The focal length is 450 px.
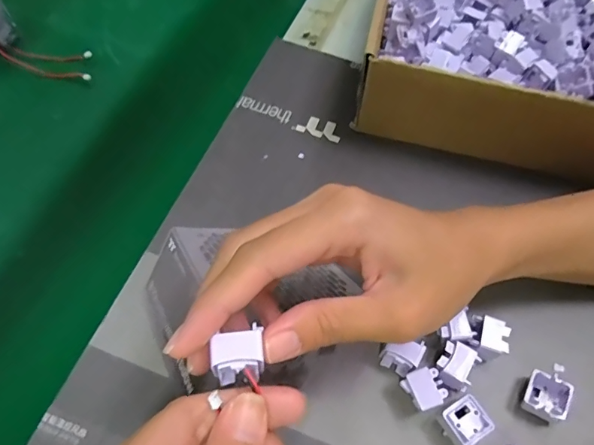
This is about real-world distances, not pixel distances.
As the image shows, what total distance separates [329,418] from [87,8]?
42.9 cm

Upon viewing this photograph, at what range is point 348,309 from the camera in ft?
0.594

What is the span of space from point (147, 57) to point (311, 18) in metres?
0.157

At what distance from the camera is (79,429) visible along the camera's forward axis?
0.758 ft

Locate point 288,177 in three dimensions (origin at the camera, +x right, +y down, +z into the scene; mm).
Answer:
(-6, -31, 315)

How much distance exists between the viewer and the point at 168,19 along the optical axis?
0.434 meters

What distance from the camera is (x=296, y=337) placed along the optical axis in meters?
0.179

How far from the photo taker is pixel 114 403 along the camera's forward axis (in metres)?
0.239

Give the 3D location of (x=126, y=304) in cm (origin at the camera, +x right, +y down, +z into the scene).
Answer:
(-10.1, 4.9, 26.6)

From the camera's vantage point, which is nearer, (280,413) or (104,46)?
(280,413)

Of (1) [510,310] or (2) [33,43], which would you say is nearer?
(1) [510,310]

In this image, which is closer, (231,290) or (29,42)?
(231,290)

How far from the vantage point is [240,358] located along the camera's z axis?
165 millimetres

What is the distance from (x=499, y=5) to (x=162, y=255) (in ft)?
1.155

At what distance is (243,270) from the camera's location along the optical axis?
0.166 metres

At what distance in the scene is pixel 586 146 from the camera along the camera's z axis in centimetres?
30.0

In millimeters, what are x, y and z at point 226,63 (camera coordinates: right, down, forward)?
(-71, -161, 455)

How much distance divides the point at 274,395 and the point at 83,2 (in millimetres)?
437

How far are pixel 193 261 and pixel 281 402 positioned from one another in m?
0.135

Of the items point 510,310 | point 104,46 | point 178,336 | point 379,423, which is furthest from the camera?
point 104,46

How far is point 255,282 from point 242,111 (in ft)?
0.694

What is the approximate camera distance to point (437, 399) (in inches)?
8.99

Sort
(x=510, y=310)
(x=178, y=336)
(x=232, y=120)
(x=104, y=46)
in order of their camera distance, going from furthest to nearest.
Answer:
(x=104, y=46) → (x=232, y=120) → (x=510, y=310) → (x=178, y=336)
